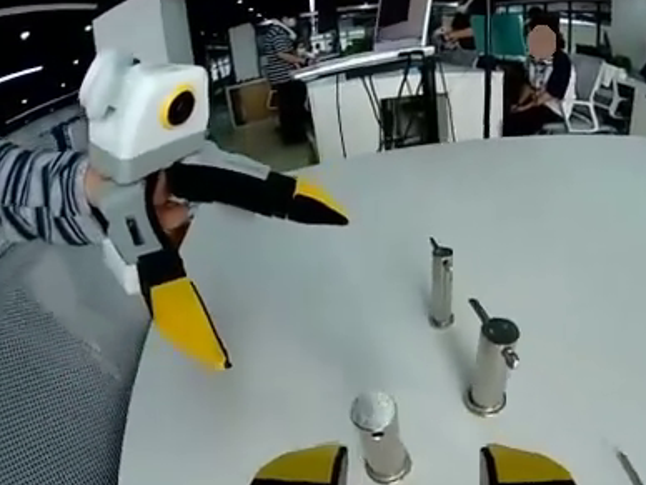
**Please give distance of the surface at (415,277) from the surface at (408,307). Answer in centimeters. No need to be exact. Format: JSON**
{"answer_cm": 4}

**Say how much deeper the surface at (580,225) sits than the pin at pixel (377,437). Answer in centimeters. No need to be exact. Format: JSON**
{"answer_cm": 19}

